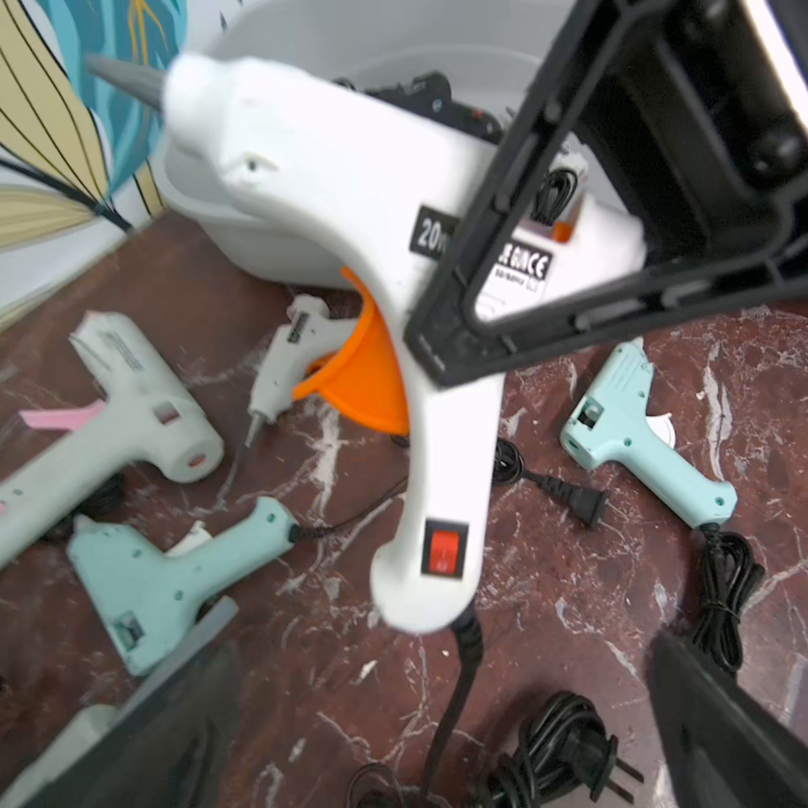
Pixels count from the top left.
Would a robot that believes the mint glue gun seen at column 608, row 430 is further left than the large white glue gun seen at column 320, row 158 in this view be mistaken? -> Yes
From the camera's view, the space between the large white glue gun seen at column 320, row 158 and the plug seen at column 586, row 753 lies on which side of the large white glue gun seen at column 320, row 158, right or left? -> Right
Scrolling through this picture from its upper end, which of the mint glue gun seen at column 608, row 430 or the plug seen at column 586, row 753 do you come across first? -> The mint glue gun
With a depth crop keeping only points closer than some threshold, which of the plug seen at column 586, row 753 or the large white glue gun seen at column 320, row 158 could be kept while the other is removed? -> The large white glue gun
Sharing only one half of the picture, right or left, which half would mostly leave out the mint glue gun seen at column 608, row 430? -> Left
